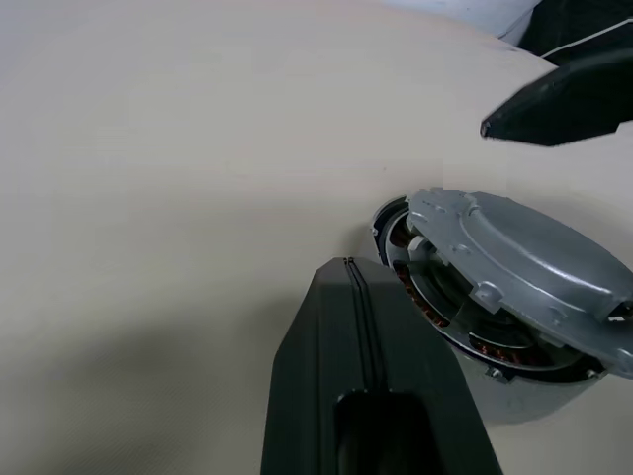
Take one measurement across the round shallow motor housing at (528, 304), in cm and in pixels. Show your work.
True size ≈ 7.9 cm
Endpoints: (445, 190), (588, 386)
Apparent size = √((588 - 445)² + (386 - 190)²) = 243 px
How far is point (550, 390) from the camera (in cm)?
11.4
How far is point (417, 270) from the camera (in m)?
0.133
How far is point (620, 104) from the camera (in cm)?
13.2
